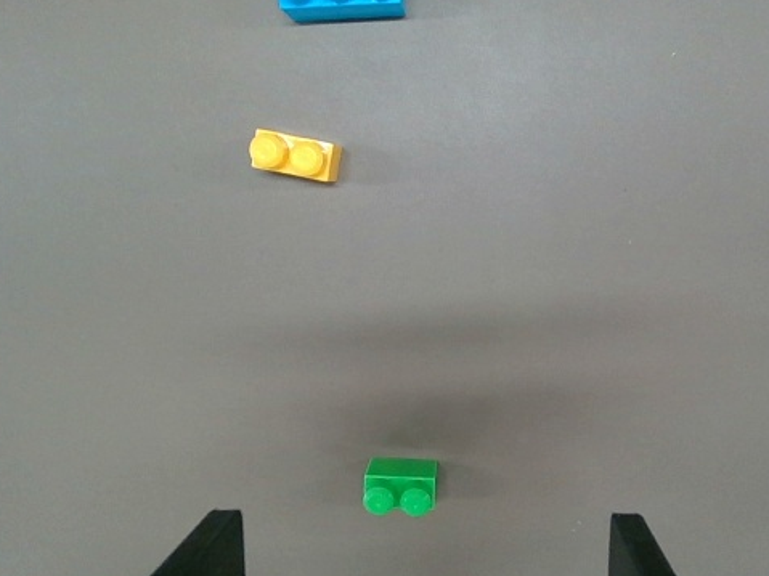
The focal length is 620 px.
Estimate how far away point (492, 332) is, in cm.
56.3
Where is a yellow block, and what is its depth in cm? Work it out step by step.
Position in the image: (280, 153)
Edges: (249, 146), (339, 164)
Apparent size = √((339 - 249)² + (164 - 146)²) = 92 px
Actual size ≈ 7.0 cm
Depth = focal length · actual size / apparent size = 620 · 7.0 / 92 = 47.2 cm
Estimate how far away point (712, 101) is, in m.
0.528
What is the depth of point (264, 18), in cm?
51.3
